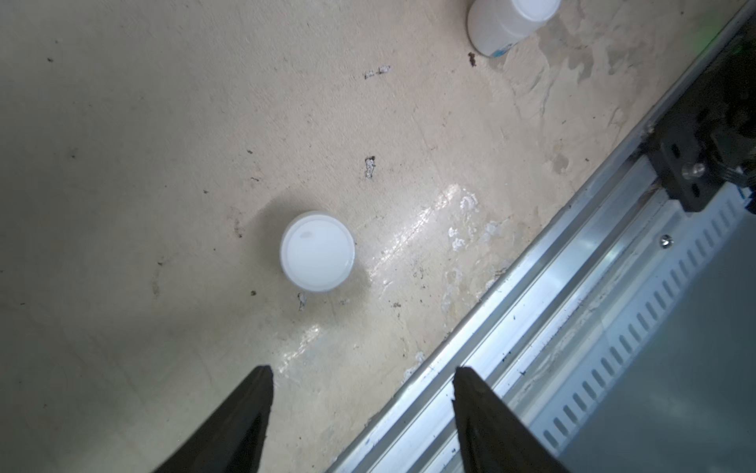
How far should the fingers shift up or down, in the wrist frame, to be in line with the white paint can at (316, 242) in mm? Return JSON. Count down as positive.
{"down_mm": -33}
Looking down the gripper's axis, how far ahead of the tips is the white paint can at (316, 242) in mm? Return JSON.
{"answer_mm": 35}
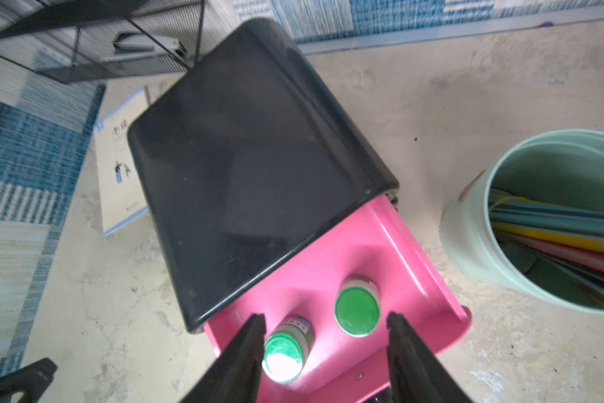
How far should the fingers shift up or down, in the wrist frame, to be in line with the green-lidded jar at (289, 344) in mm? Return JSON. Positive means down.
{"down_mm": 78}
Looking down the gripper's axis, how far ahead of the tips is the green-lidded jar at (289, 344) in mm? Return JSON.
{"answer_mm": 45}
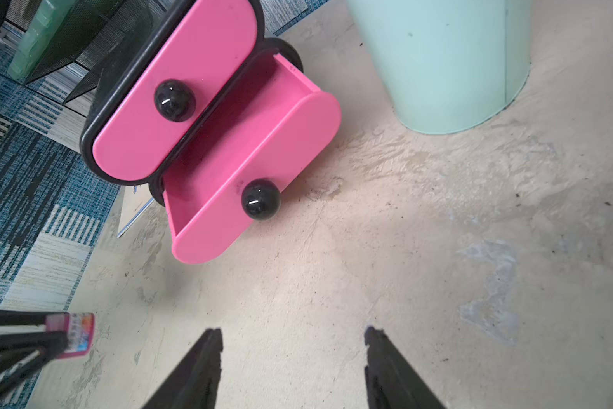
How far should the fingers shift up or down, in the wrist frame, to be in line with the smaller knob at (261, 195) in mm? Return JSON. Positive means down.
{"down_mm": -2}
Looking down the gripper's axis, how far ahead of the tips is the smaller knob at (261, 195) in mm? Return JSON.
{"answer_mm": 113}
